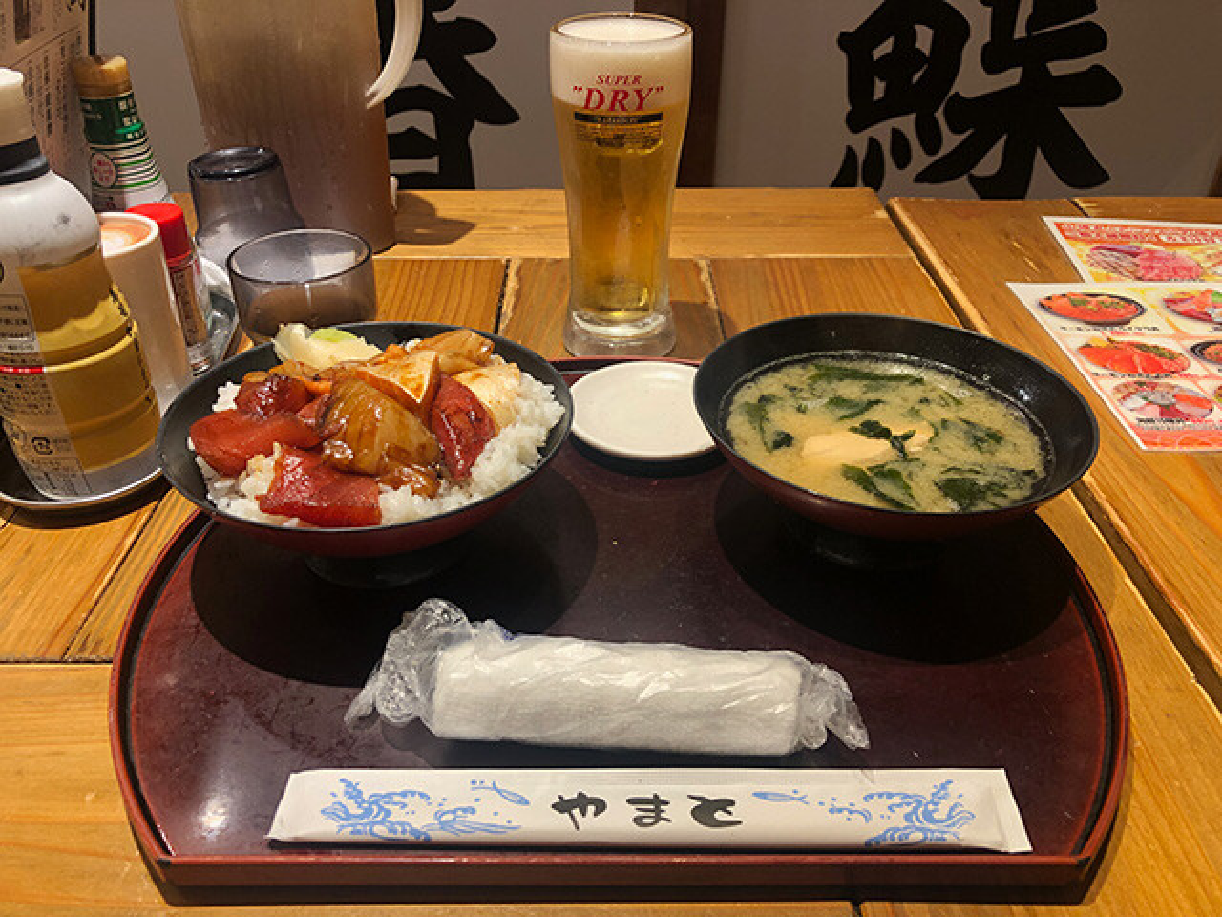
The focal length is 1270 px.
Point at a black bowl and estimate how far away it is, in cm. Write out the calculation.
Position in the image: (348, 535)
Edges: (161, 459), (562, 444)
Span in pixels = √((562 - 161)² + (459 - 444)²) = 401 px
Physical span ≈ 14.5 cm
Depth = focal length × physical span / span in pixels = 1270 × 14.5 / 401 = 45.9 cm
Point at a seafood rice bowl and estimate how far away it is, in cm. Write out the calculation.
Position in the image: (365, 434)
Edges: (159, 449), (568, 411)
Span in pixels = √((568 - 159)² + (449 - 411)²) = 411 px
Physical span ≈ 15.2 cm
Depth = focal length × physical span / span in pixels = 1270 × 15.2 / 411 = 47.0 cm
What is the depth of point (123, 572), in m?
0.49
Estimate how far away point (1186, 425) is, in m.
0.59
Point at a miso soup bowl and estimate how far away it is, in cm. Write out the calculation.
Position in the image: (909, 344)
Edges: (695, 383), (1096, 440)
Span in pixels = √((1096 - 695)² + (440 - 383)²) = 405 px
Physical span ≈ 16.5 cm
Depth = focal length × physical span / span in pixels = 1270 × 16.5 / 405 = 51.7 cm
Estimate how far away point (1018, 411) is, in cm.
50.9
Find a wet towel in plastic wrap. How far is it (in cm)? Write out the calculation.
Position in the image: (602, 692)
Edges: (373, 673), (858, 715)
Span in pixels = √((858 - 373)² + (715 - 673)²) = 487 px
Physical span ≈ 15.6 cm
Depth = focal length × physical span / span in pixels = 1270 × 15.6 / 487 = 40.7 cm
